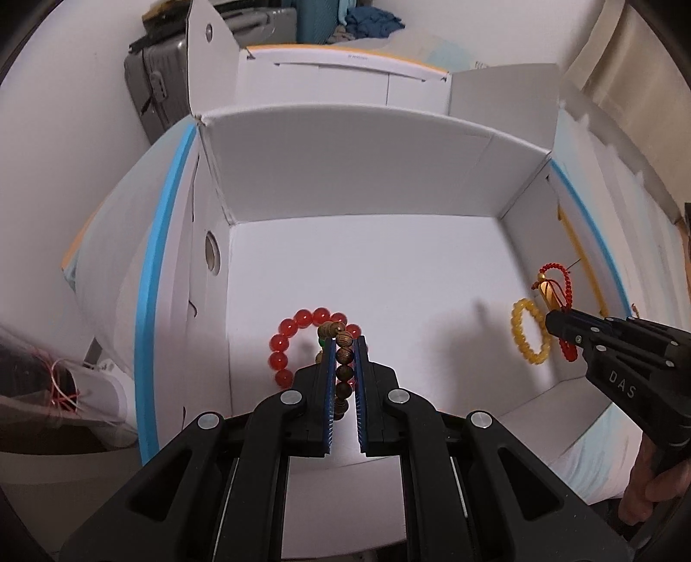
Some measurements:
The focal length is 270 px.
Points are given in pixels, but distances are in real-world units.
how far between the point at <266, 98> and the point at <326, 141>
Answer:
Looks like 0.228 m.
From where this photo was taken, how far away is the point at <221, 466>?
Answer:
I'd say 0.052 m.
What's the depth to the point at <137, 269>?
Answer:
Maybe 0.213 m.
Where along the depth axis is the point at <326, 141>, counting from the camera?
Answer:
Approximately 0.176 m.
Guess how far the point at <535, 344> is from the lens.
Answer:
The camera is 0.226 m from the point at <535, 344>.
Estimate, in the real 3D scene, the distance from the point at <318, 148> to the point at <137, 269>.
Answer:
~0.213 m
